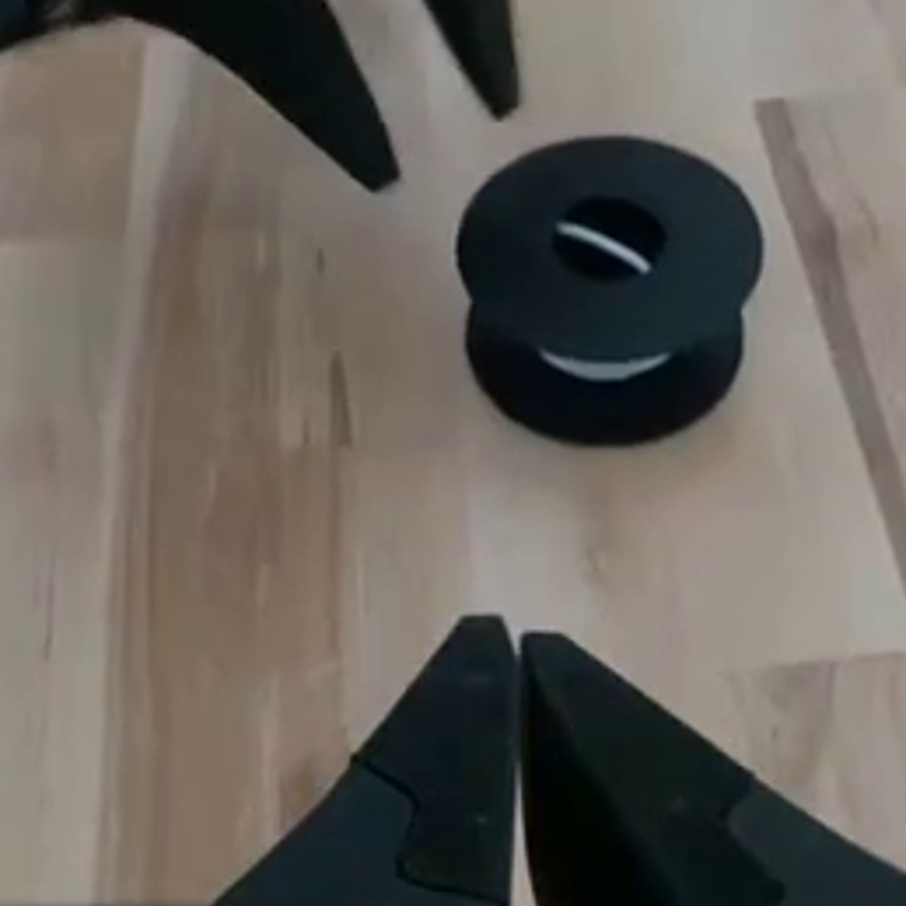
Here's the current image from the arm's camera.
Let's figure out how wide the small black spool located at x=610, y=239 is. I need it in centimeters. about 6.0 cm
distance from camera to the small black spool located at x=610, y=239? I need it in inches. about 10.1 in
